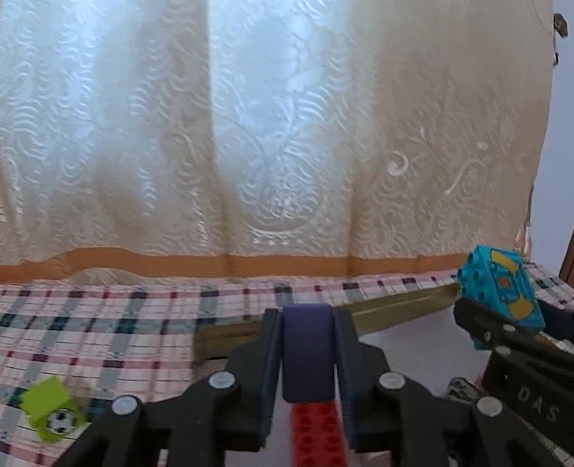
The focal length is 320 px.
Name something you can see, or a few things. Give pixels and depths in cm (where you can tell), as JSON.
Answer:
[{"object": "gold-rimmed tin tray", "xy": [394, 307], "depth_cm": 29.3}, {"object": "red studded brick", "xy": [318, 447], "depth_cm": 16.3}, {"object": "dark purple block", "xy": [308, 350], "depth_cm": 10.6}, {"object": "plaid cloth", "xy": [52, 320], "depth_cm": 27.8}, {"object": "green football brick", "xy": [52, 409]}, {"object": "curtain", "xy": [211, 89], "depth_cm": 29.1}]

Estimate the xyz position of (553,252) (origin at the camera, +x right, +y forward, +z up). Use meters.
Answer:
(0.623, 0.562, -0.041)

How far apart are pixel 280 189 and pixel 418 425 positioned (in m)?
0.302

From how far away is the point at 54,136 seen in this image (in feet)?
0.940

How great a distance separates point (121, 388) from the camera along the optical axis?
0.219m

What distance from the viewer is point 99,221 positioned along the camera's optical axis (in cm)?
34.8

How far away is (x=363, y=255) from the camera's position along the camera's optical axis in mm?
409

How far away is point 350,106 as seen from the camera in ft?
1.022

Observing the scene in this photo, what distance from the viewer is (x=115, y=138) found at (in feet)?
1.000

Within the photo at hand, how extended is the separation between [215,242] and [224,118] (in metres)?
0.140

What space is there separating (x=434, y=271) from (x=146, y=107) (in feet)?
1.386

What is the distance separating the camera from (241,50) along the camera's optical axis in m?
0.280

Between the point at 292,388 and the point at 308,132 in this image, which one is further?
the point at 308,132

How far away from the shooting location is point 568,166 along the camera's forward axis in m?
0.475

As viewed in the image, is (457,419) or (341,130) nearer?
(457,419)

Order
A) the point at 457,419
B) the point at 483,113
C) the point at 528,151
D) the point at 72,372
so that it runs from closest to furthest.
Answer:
the point at 457,419
the point at 72,372
the point at 483,113
the point at 528,151

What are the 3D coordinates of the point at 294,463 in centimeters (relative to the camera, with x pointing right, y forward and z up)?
(0.2, 15.4, -13.4)

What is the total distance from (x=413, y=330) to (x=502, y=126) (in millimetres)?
289
